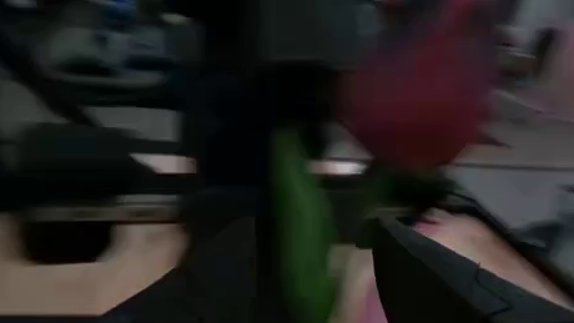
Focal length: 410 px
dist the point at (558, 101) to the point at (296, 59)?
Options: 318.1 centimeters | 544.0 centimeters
544.0 centimeters
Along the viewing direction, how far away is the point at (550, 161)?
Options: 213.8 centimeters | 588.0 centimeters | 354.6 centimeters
354.6 centimeters
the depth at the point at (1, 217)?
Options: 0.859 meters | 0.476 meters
0.476 meters
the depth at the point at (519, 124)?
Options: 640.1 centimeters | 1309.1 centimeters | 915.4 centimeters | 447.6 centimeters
447.6 centimeters
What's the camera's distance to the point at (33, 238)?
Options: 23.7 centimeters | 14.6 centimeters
14.6 centimeters
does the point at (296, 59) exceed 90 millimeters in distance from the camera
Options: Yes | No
Yes
